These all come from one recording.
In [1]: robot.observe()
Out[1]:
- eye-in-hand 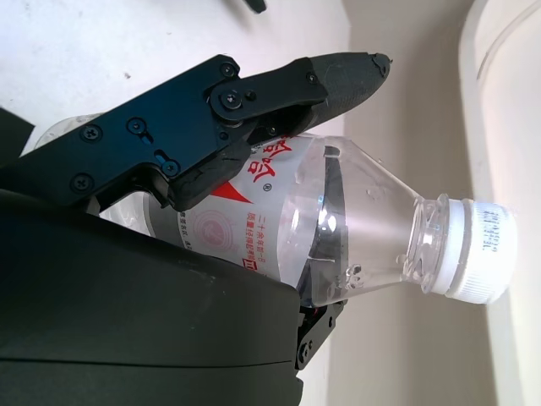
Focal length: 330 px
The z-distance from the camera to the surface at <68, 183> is six centimetres.
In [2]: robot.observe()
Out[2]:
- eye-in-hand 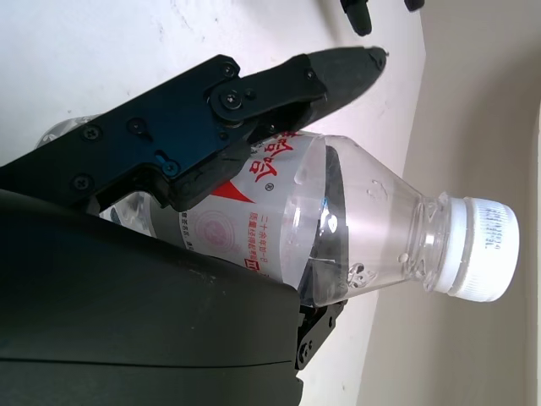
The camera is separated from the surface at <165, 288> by six centimetres.
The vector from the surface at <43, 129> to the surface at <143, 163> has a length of twelve centimetres.
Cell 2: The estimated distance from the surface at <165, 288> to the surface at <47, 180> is three centimetres.
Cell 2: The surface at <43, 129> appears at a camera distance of fifteen centimetres.
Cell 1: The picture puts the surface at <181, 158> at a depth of seven centimetres.
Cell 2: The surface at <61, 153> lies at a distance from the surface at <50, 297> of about three centimetres.
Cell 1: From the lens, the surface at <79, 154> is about seven centimetres away.
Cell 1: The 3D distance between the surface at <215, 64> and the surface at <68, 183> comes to four centimetres.
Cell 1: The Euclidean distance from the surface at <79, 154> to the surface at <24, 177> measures one centimetre.
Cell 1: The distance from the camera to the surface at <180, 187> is eight centimetres.
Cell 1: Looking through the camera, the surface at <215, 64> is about eight centimetres away.
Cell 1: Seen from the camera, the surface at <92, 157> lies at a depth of seven centimetres.
